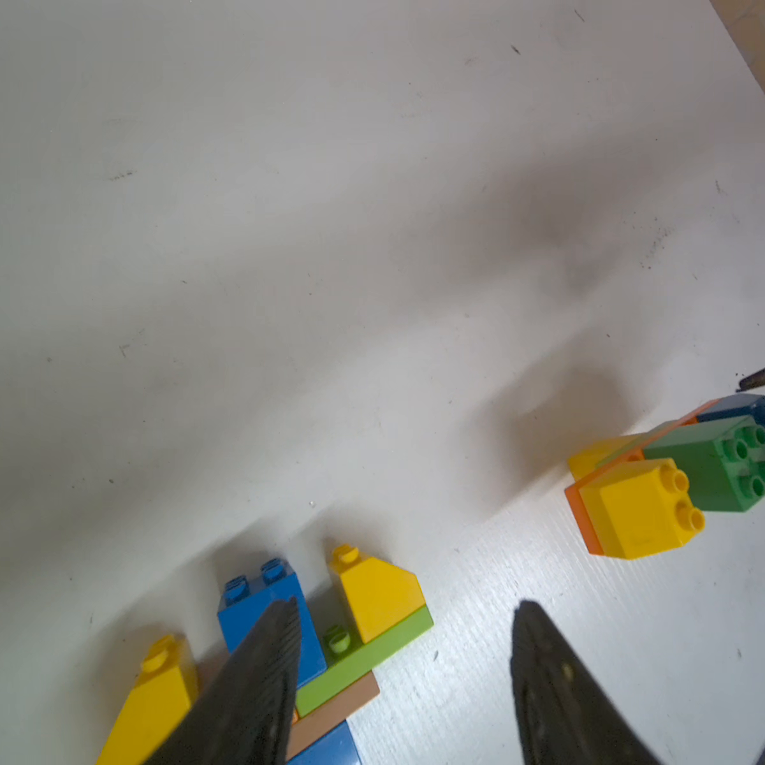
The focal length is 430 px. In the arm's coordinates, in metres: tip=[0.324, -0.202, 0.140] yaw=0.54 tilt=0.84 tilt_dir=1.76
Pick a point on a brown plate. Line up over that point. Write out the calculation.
Brown plate: at (340, 704)
Where the gripper would land: (315, 571)
Offset right in the picture ≈ 0.008 m
Offset up in the picture ≈ -0.045 m
Picture right, in the arm's axes = (cos(yaw), sin(yaw)) = (cos(0.54), sin(0.54)) = (0.858, 0.514)
Picture up, in the arm's axes = (-sin(yaw), cos(yaw)) = (-0.514, 0.858)
Move = offset right × picture right + offset up × picture up = 0.008 × (0.858, 0.514) + (-0.045) × (-0.514, 0.858) = (0.030, -0.034) m
Target = tip + move = (0.324, -0.202) + (0.030, -0.034) = (0.354, -0.236) m
Distance to move = √(0.030² + (-0.034)²) = 0.045 m
Lined up already (within 0.02 m)? 0.045 ≥ 0.02, so no
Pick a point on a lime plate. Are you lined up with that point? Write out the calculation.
Lime plate: at (373, 651)
Where the gripper would land: (315, 571)
Offset right in the picture ≈ 0.021 m
Offset up in the picture ≈ -0.027 m
Picture right, in the arm's axes = (cos(yaw), sin(yaw)) = (cos(0.54), sin(0.54)) = (0.858, 0.514)
Picture up, in the arm's axes = (-sin(yaw), cos(yaw)) = (-0.514, 0.858)
Move = offset right × picture right + offset up × picture up = 0.021 × (0.858, 0.514) + (-0.027) × (-0.514, 0.858) = (0.032, -0.012) m
Target = tip + move = (0.324, -0.202) + (0.032, -0.012) = (0.356, -0.214) m
Distance to move = √(0.032² + (-0.012)²) = 0.034 m
Lined up (within 0.02 m)? 0.034 ≥ 0.02, so no
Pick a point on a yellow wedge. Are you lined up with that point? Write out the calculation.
Yellow wedge: at (377, 596)
Where the gripper would land: (315, 571)
Offset right in the picture ≈ 0.022 m
Offset up in the picture ≈ -0.008 m
Picture right, in the arm's axes = (cos(yaw), sin(yaw)) = (cos(0.54), sin(0.54)) = (0.858, 0.514)
Picture up, in the arm's axes = (-sin(yaw), cos(yaw)) = (-0.514, 0.858)
Move = offset right × picture right + offset up × picture up = 0.022 × (0.858, 0.514) + (-0.008) × (-0.514, 0.858) = (0.023, 0.004) m
Target = tip + move = (0.324, -0.202) + (0.023, 0.004) = (0.347, -0.198) m
Distance to move = √(0.023² + 0.004²) = 0.023 m
Lined up (within 0.02 m)? 0.023 ≥ 0.02, so no
